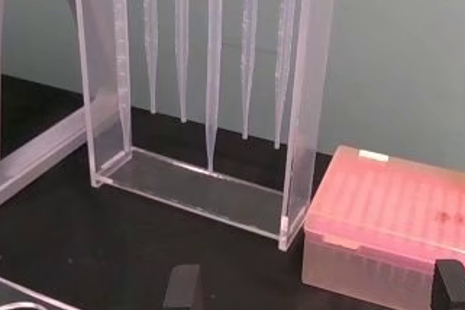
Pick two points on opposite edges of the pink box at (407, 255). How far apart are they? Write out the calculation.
True span ≈ 9.3 cm
Edges: (396, 307), (428, 166)
Span in pixels = sqrt((428 - 396)^2 + (307 - 166)^2) = 145 px
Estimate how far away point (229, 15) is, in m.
0.793
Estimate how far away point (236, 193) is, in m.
0.418
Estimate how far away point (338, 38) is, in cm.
75.8
